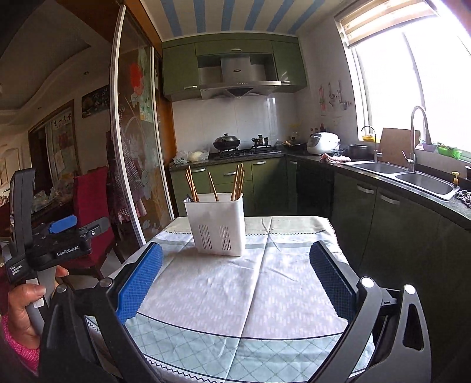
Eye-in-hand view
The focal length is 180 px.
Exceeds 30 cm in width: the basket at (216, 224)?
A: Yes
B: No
B: No

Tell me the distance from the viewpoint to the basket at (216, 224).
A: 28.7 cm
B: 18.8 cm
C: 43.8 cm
C: 43.8 cm

